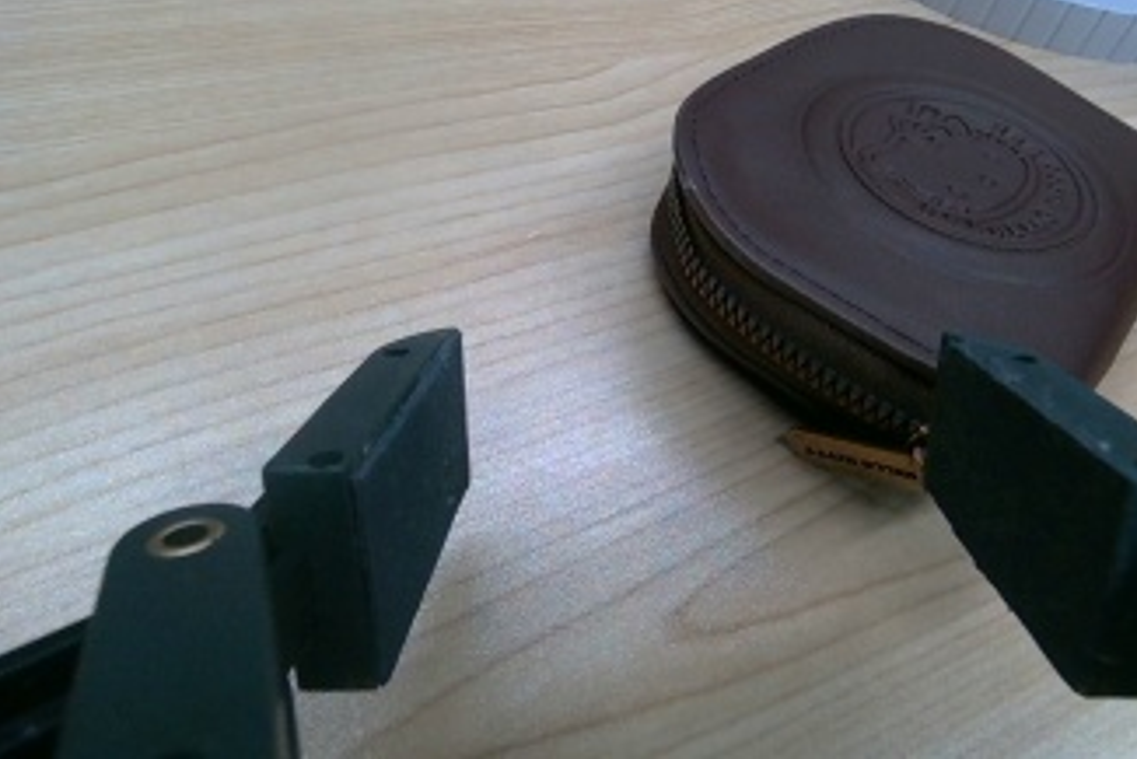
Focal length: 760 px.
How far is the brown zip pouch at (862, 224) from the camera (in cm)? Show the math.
True size ~ 8.2 cm
Edge pixels: (681, 108), (1099, 376)
Apparent size = sqrt((1099 - 681)**2 + (376 - 108)**2) = 497 px
Distance = focal length * true size / apparent size = 760 * 8.2 / 497 = 12.5 cm
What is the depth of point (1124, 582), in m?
0.068
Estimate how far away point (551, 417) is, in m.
0.131
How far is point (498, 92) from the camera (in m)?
0.180
